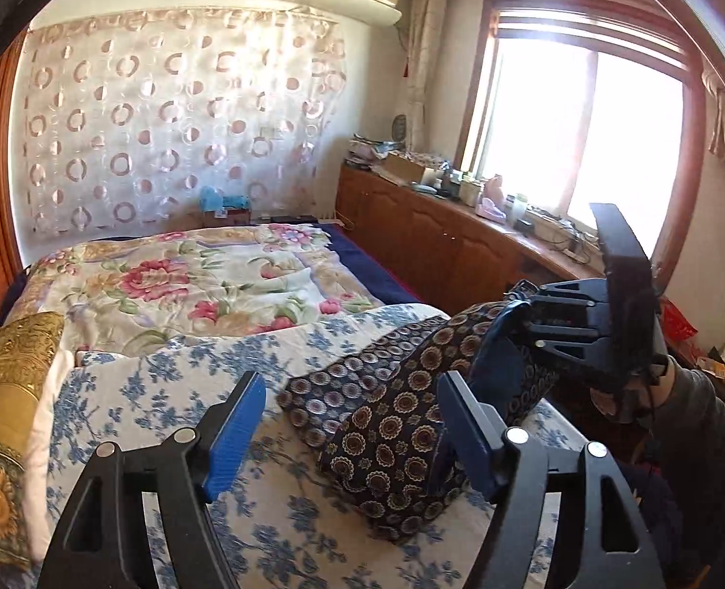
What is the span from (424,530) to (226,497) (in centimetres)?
15.8

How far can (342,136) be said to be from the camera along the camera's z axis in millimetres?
1928

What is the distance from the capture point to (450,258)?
4.758 ft

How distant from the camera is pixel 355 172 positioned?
1.94 m

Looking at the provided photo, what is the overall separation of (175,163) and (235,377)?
173.9 cm

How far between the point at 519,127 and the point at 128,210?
2.40 meters

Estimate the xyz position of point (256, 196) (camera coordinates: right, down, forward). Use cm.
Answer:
(-69.7, -65.1, 182.4)

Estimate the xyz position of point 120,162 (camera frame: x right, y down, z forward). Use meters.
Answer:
(-1.400, -0.794, 1.188)

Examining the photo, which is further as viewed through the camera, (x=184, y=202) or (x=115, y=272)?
(x=184, y=202)

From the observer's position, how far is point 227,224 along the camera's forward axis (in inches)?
61.63

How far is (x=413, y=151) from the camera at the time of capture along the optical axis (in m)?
1.86

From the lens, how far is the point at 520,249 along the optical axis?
45.36 inches

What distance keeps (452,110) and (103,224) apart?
2.35 meters

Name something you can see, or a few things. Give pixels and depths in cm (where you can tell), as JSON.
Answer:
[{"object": "long wooden cabinet", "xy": [454, 238], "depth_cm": 141.3}, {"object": "sleeve", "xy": [691, 422]}, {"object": "flowered quilt", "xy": [189, 287], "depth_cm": 78.3}, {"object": "gold cushion", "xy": [10, 364]}, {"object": "dark navy garment", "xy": [396, 427], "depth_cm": 18.8}, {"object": "blue-flowered white sheet", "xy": [165, 397], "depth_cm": 23.1}]

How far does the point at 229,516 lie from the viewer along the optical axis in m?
0.16

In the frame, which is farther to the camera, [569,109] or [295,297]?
[569,109]

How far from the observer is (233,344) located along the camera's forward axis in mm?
318
